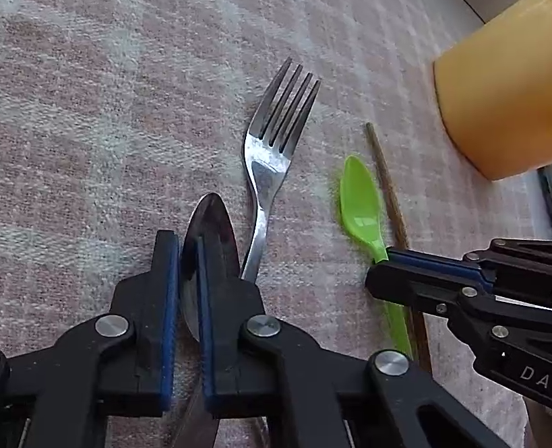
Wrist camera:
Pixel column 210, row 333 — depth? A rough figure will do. 8cm.
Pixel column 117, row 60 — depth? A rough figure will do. 13cm.
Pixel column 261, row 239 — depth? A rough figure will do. 16cm.
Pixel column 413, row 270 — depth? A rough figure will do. 18cm.
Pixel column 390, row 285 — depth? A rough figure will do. 19cm.
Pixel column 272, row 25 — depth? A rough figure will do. 19cm.
